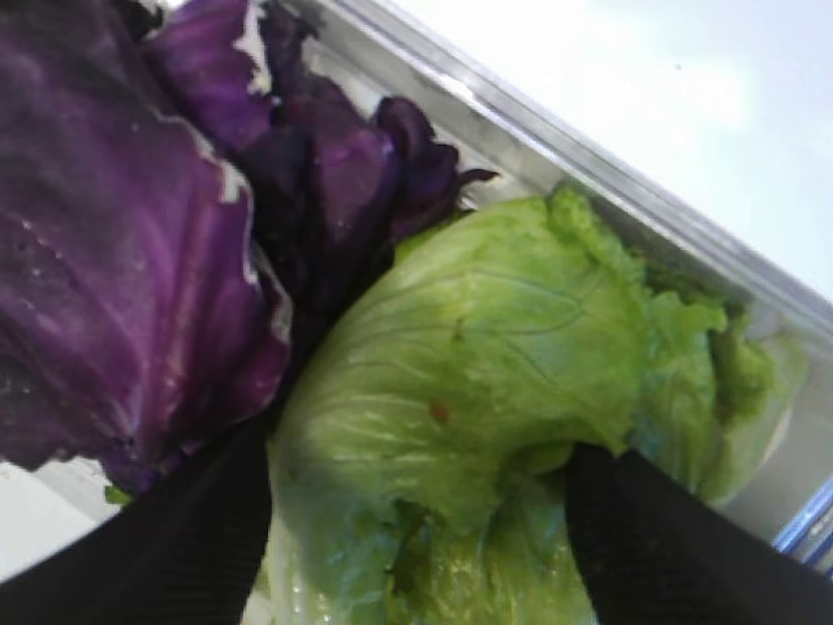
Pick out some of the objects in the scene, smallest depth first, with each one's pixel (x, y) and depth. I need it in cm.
- purple cabbage: [141, 320]; 9.9 cm
- green lettuce: [415, 458]; 10.4 cm
- purple cabbage: [336, 188]; 10.8 cm

